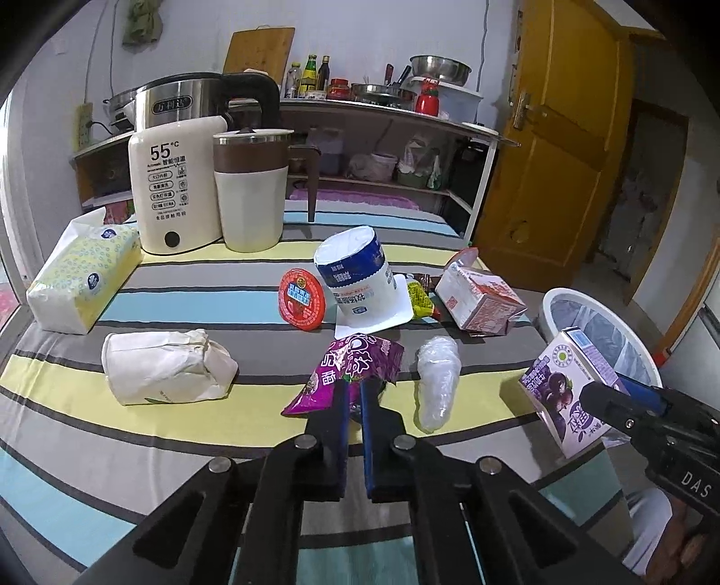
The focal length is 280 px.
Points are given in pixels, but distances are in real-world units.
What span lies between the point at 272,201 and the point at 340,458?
0.270 metres

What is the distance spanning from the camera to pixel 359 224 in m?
0.387

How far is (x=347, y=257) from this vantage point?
0.563ft

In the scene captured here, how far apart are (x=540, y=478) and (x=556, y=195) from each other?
1401mm

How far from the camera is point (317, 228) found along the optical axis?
1.189 feet

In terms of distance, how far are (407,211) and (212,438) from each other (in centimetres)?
45.2

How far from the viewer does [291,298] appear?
209 mm

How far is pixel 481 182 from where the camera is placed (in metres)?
0.880

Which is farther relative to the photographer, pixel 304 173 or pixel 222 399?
pixel 304 173

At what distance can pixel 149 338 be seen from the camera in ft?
0.439

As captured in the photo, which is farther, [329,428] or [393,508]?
[393,508]

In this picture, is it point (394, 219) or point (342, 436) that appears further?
point (394, 219)

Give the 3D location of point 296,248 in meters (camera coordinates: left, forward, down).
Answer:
(0.071, 0.314, -0.078)

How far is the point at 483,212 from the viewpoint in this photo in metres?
1.093

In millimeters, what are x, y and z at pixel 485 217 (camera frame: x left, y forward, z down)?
(-581, 1102, -439)

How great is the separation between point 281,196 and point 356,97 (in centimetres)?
85.6

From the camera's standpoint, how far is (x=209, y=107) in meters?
0.221

